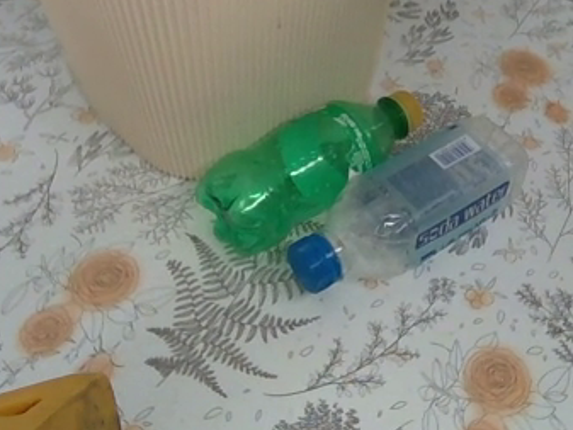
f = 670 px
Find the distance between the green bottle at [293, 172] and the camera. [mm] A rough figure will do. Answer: 403 millimetres
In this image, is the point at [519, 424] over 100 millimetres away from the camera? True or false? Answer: True
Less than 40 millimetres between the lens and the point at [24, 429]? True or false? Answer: False
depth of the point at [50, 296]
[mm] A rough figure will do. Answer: 414 millimetres
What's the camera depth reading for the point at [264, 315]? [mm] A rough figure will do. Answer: 404 millimetres
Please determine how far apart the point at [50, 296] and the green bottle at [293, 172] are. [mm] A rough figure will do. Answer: 158 millimetres
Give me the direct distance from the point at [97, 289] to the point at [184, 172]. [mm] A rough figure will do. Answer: 93 millimetres
